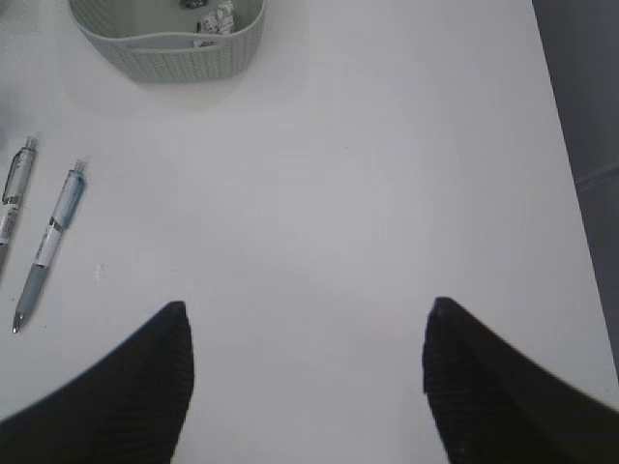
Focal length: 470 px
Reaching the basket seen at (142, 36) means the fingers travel 115 millimeters left, 47 millimeters up and 276 millimeters forward.
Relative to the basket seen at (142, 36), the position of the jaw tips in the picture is lower.
